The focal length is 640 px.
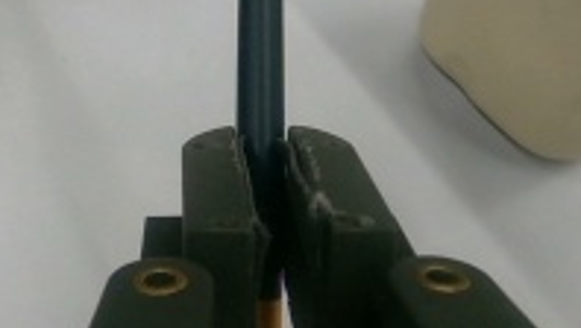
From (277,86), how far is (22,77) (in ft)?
0.537

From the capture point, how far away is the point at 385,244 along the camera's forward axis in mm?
77

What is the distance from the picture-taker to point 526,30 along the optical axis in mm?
204

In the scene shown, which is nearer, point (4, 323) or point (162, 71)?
point (4, 323)

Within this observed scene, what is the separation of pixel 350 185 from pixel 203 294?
0.027m

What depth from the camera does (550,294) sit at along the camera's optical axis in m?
0.207

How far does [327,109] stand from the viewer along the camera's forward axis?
23.6cm

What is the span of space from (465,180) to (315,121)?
55 mm

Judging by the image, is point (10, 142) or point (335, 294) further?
point (10, 142)

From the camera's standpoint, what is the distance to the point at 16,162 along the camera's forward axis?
206 millimetres

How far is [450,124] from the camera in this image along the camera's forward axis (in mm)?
239

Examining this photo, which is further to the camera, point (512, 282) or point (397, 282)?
point (512, 282)

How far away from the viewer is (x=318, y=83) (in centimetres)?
24.2

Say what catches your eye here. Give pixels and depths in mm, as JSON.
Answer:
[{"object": "slim dark-blue pencil", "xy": [262, 1], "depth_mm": 94}]

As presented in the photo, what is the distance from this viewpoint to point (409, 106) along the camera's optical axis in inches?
9.51

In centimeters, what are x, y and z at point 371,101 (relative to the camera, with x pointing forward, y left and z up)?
(24.1, -2.9, 2.3)

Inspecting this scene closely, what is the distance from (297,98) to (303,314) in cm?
16.0

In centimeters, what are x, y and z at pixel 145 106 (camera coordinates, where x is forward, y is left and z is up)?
(22.6, 5.2, 2.0)
